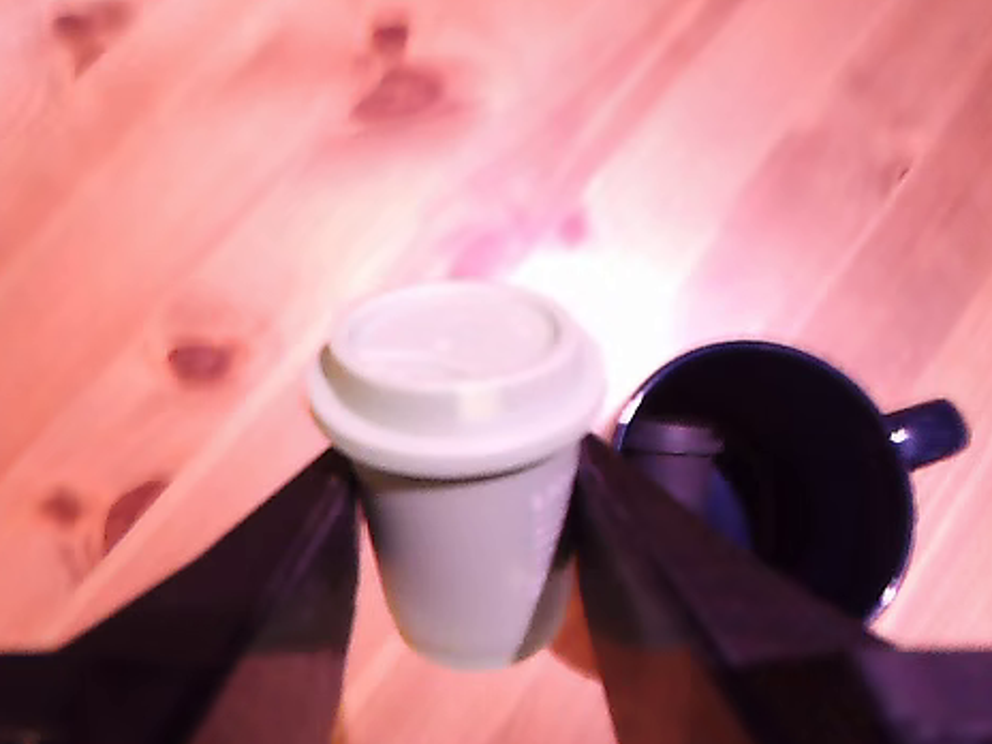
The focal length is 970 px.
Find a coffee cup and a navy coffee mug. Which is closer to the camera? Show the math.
Coffee cup: pixel (456, 390), depth ≈ 10.1 cm
Navy coffee mug: pixel (809, 488), depth ≈ 30.4 cm
Compare the depths: 10.1 < 30.4
Closer: coffee cup
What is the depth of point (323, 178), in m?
0.38
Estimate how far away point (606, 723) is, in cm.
32.4
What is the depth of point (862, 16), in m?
0.40
